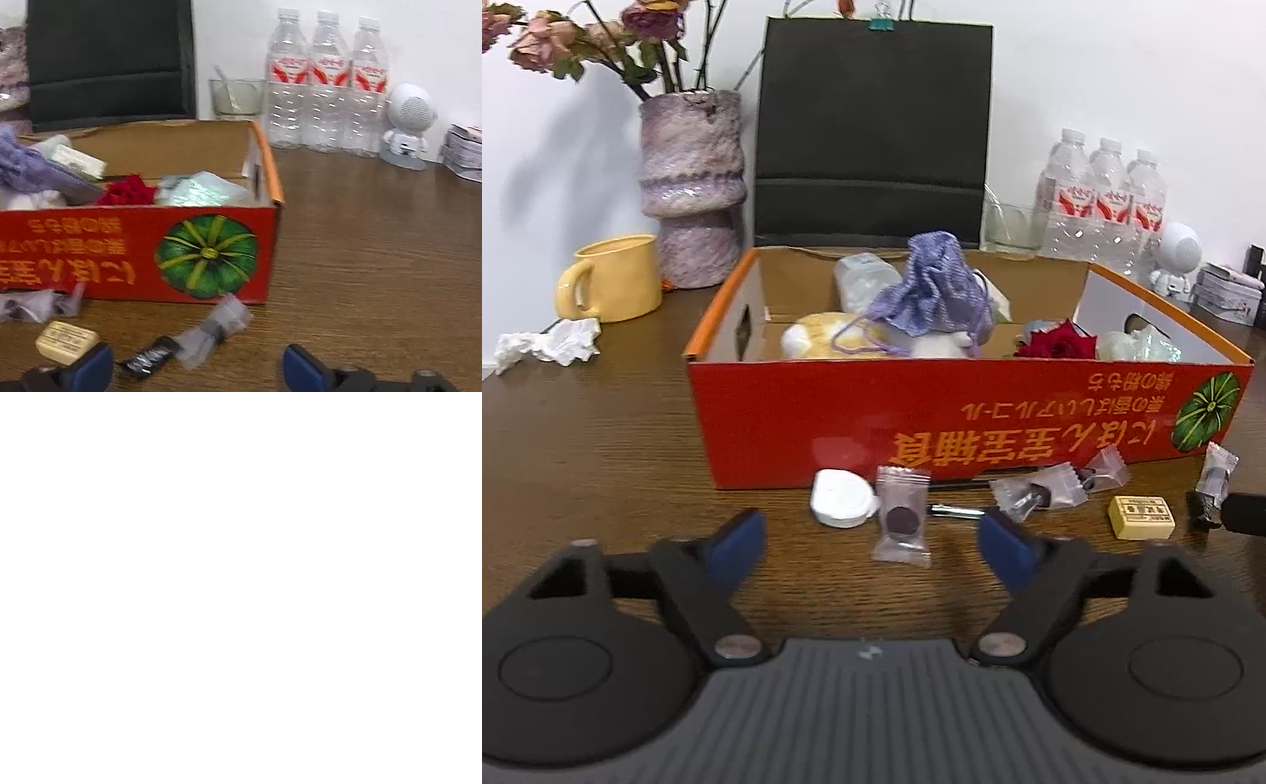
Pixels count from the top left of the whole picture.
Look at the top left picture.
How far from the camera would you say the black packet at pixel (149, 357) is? 17.0 cm
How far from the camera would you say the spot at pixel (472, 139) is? 49.9 cm
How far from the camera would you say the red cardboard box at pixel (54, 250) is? 19.8 cm
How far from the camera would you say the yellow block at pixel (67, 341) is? 16.7 cm
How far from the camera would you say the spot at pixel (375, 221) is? 34.4 cm
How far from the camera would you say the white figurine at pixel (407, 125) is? 51.8 cm
